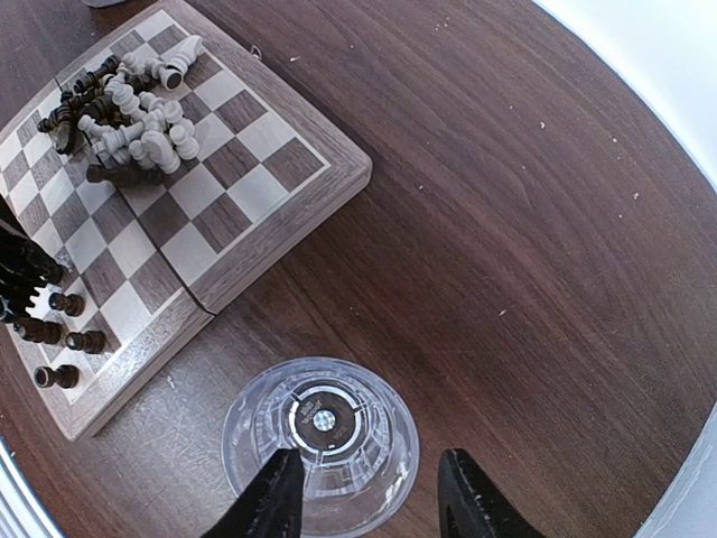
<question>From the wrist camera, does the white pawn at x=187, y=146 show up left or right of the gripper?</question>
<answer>left</answer>
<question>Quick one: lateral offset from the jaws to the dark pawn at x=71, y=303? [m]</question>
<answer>0.193 left</answer>
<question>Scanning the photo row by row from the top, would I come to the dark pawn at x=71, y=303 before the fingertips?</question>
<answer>yes</answer>
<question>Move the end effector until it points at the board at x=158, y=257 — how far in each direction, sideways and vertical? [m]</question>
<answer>0.134 left and 0.004 up</answer>
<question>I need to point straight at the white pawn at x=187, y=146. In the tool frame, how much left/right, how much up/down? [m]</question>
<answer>0.119 left and 0.069 up</answer>
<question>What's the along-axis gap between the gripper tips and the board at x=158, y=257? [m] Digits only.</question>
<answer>0.140</answer>
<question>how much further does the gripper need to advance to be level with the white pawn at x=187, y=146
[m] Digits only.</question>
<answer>0.176</answer>
